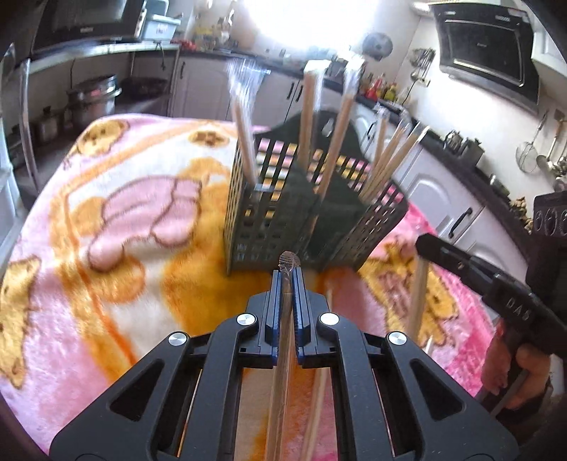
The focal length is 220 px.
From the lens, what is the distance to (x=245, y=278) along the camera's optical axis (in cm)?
21.5

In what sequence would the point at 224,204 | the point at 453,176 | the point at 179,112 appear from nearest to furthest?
the point at 224,204 → the point at 453,176 → the point at 179,112

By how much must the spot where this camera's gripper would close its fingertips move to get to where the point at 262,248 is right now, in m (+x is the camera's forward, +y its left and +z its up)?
(0.069, 0.019, 0.014)

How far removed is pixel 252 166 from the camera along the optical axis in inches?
5.17

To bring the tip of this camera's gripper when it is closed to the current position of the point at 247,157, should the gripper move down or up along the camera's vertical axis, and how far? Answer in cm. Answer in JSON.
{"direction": "up", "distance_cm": 7.5}

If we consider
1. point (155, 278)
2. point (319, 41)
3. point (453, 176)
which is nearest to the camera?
point (155, 278)

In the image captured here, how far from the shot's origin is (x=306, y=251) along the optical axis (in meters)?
0.240

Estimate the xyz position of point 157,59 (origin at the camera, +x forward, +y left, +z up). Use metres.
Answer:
(0.937, 0.824, 1.098)

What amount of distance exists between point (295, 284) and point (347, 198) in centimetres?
13.1

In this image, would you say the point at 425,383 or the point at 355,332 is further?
the point at 355,332

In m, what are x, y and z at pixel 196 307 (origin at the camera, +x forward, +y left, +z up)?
(0.176, 0.077, -0.073)

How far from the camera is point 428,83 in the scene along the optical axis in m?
1.180

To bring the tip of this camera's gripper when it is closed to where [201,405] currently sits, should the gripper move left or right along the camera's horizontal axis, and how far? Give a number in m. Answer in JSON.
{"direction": "left", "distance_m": 0.021}

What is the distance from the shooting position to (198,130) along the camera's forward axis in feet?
1.422

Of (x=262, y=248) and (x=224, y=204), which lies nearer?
(x=262, y=248)

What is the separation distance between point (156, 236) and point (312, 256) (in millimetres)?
173

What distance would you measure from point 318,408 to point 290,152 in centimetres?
24.1

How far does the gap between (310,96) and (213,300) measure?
0.665ft

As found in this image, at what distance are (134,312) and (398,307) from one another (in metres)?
0.301

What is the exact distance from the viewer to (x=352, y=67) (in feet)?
0.318

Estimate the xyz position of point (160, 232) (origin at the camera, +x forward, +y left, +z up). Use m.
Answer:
(0.214, 0.135, -0.006)

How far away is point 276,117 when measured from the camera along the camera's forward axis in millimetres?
1383

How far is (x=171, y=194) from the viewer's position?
26.6cm

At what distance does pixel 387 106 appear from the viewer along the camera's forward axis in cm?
104.7

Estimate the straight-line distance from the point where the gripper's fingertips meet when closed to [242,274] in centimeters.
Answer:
9.6

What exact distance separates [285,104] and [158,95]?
2.770 feet

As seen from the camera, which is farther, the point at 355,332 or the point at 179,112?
the point at 179,112
